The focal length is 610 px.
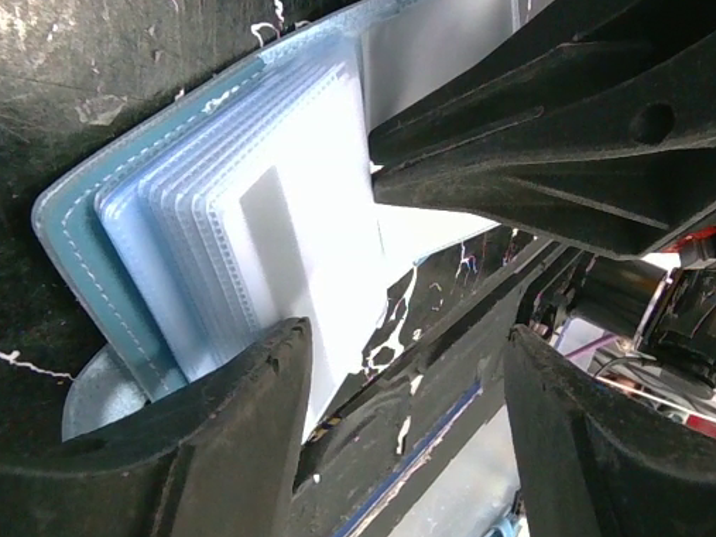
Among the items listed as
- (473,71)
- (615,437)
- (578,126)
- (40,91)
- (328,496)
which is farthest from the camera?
(328,496)

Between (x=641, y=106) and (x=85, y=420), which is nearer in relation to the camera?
(x=641, y=106)

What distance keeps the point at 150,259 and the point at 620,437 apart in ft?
0.294

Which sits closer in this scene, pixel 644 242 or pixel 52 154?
pixel 52 154

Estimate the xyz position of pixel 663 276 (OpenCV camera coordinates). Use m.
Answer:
(0.226, 0.006, 0.432)

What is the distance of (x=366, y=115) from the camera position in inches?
6.58

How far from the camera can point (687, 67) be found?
10.9cm

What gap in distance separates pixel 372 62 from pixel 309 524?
20.6 cm

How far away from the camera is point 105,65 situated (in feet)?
0.364

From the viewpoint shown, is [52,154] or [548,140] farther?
[548,140]

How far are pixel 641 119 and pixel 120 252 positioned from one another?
10.5cm

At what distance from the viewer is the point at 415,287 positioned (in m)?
0.253

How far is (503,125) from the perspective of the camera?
145mm

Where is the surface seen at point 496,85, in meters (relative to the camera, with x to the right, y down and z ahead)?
(0.035, -0.045, 0.149)

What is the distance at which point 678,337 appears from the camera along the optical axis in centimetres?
39.5

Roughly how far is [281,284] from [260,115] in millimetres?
39

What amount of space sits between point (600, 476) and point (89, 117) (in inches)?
4.01

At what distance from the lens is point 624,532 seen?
0.063 m

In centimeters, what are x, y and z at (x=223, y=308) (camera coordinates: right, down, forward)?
(-2.8, 0.9, 13.5)

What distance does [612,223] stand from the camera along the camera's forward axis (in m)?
0.164

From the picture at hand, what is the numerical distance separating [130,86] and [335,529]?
25.0 cm

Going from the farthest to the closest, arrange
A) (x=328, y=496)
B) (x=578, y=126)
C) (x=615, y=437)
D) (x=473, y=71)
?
(x=328, y=496) → (x=473, y=71) → (x=578, y=126) → (x=615, y=437)

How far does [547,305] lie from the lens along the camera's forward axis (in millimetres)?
430
